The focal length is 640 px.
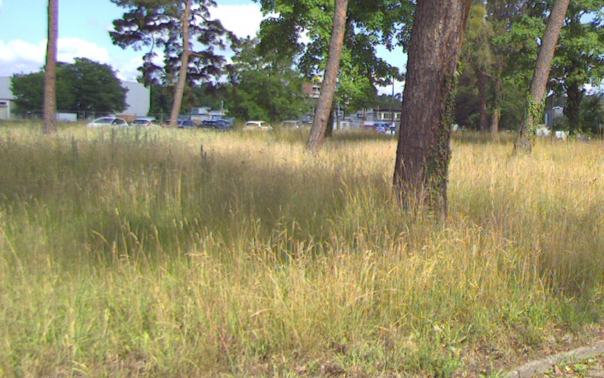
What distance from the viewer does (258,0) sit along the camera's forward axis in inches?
1290

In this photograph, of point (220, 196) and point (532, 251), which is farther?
point (220, 196)

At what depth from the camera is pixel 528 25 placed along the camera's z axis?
87.8 ft

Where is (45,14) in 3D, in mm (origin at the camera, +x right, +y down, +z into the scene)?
(-11053, -7455, 30632)

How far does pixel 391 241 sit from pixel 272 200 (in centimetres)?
222

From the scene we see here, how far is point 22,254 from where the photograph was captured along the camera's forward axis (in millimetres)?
4844

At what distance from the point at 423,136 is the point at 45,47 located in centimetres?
2775

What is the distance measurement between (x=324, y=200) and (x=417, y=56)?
1.70m

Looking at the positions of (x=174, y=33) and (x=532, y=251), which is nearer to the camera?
(x=532, y=251)

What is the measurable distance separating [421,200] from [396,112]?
3.02 ft

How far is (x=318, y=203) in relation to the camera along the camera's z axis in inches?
258

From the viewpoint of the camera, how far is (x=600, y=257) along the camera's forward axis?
5.02 m

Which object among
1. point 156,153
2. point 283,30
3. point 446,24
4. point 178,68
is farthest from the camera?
point 178,68

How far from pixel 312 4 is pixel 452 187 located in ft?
77.5

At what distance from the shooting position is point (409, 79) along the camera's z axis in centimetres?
644

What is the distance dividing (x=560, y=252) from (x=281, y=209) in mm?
2781

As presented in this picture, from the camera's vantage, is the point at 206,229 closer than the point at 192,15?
Yes

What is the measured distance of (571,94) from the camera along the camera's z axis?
28807 mm

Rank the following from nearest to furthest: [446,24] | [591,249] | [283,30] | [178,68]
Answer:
[591,249], [446,24], [283,30], [178,68]

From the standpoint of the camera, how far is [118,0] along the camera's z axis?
38.0 m

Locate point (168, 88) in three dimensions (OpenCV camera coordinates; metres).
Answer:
(-8.62, -6.48, 44.99)

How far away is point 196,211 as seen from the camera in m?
6.43

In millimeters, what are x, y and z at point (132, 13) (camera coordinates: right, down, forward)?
(-9915, -10180, 40812)
